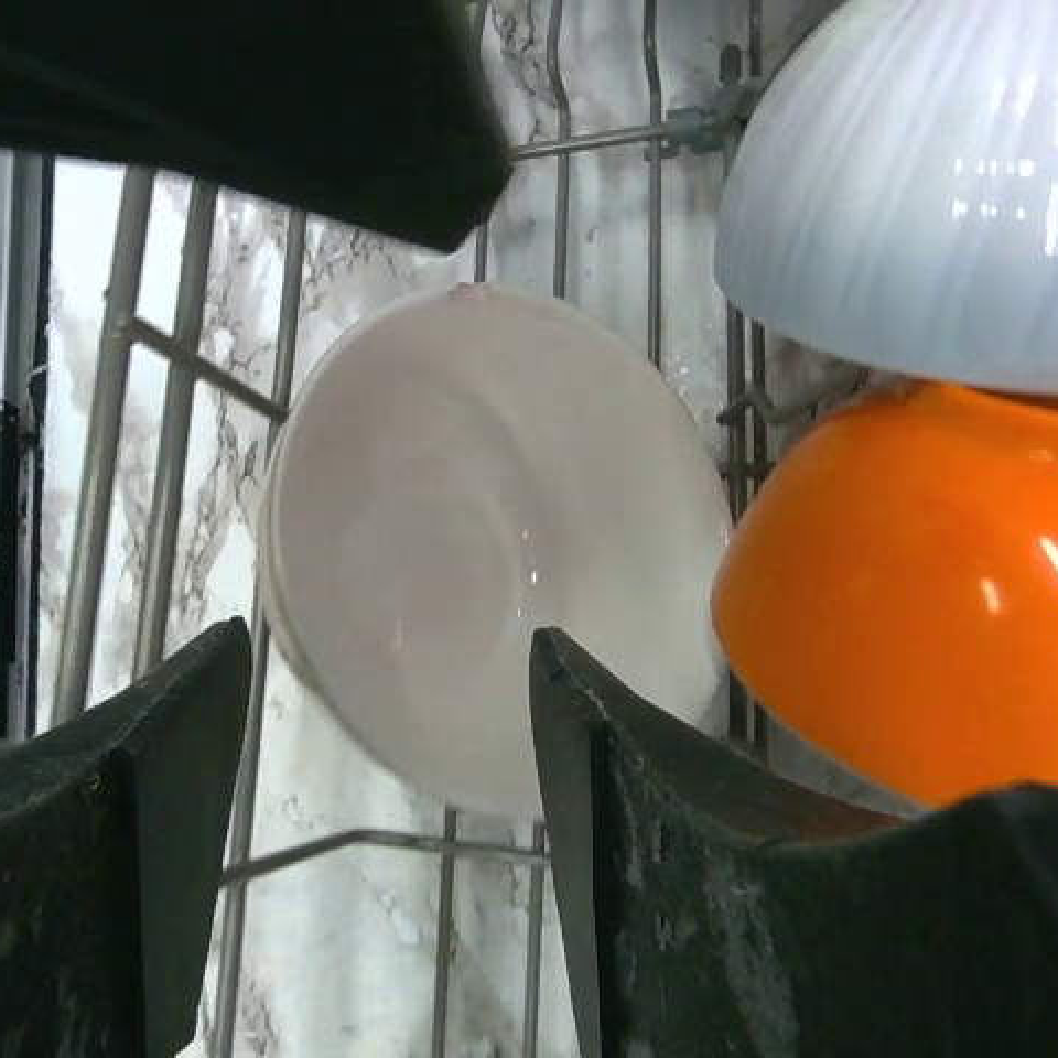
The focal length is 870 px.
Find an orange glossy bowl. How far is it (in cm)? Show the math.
Position in the image: (913, 600)
Opposite edges: (914, 384), (914, 799)
Size in pixels = 799 − 384 = 415 px
Actual size ≈ 7.1 cm
Distance = focal length × actual size ÷ size in pixels = 870 × 7.1 ÷ 415 = 14.9 cm
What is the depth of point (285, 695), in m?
0.309
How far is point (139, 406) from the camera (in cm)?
35.6
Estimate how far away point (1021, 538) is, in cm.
13.2
